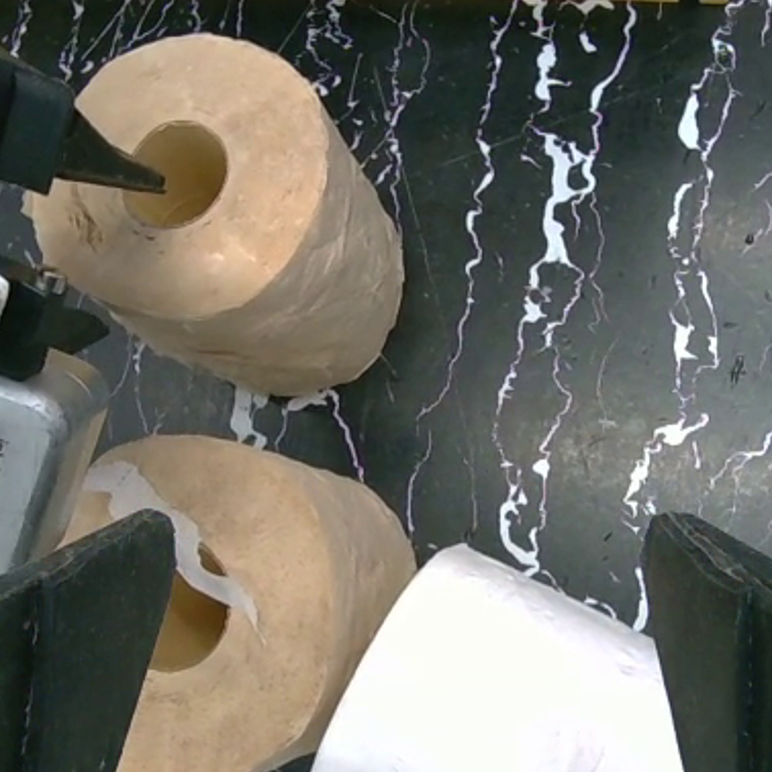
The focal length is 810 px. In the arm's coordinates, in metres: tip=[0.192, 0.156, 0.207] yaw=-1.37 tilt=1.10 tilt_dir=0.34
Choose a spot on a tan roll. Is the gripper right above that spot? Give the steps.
Tan roll: at (256, 274)
Going straight down, the gripper lands at: (541, 567)
Error right in the image ≈ -0.077 m
Error up in the image ≈ 0.092 m
Image right, in the arm's axes = (cos(yaw), sin(yaw)) = (cos(-1.37), sin(-1.37)) = (0.199, -0.980)
Image up, in the arm's axes = (-sin(yaw), cos(yaw)) = (0.980, 0.199)
Move = error right · image right + error up · image up = -0.077 · (0.199, -0.980) + 0.092 · (0.980, 0.199) = (0.075, 0.094) m
Target = tip + move = (0.192, 0.156) + (0.075, 0.094) = (0.267, 0.250) m
Length of the move = √(0.075² + 0.094²) = 0.120 m
Lined up (within 0.02 m)? 0.120 ≥ 0.02, so no
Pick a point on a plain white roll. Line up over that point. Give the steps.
Plain white roll: at (497, 764)
Going straight down, the gripper lands at: (541, 567)
Error right in the image ≈ -0.001 m
Error up in the image ≈ -0.058 m
Image right, in the arm's axes = (cos(yaw), sin(yaw)) = (cos(-1.37), sin(-1.37)) = (0.199, -0.980)
Image up, in the arm's axes = (-sin(yaw), cos(yaw)) = (0.980, 0.199)
Move = error right · image right + error up · image up = -0.001 · (0.199, -0.980) + (-0.058) · (0.980, 0.199) = (-0.057, -0.011) m
Target = tip + move = (0.192, 0.156) + (-0.057, -0.011) = (0.135, 0.145) m
Length of the move = √((-0.057)² + (-0.011)²) = 0.058 m
Lined up before moving (within 0.02 m)? 0.058 ≥ 0.02, so no
